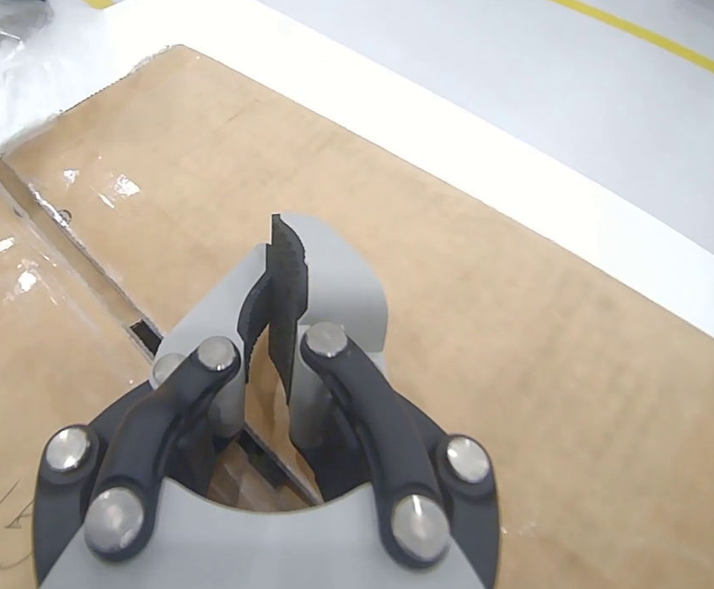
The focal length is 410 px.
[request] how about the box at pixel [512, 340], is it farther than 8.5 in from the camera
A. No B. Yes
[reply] A
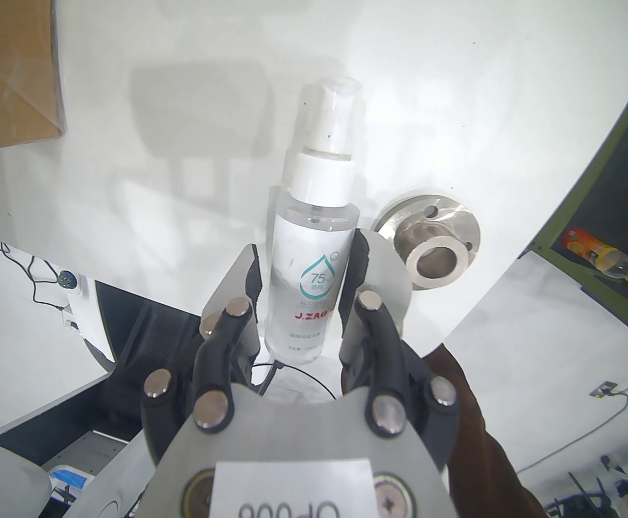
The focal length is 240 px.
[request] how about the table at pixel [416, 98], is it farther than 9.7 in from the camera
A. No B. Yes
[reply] A
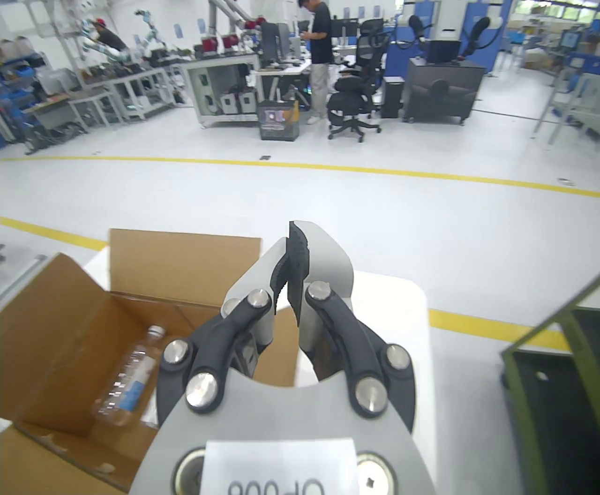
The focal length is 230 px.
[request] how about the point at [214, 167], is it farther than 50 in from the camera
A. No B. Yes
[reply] B
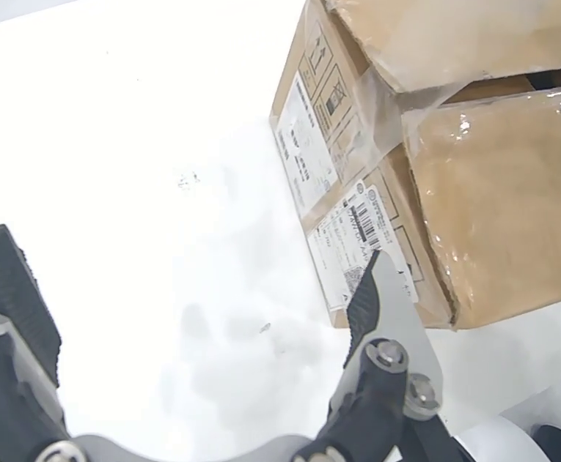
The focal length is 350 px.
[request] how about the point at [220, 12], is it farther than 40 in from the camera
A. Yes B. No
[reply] B
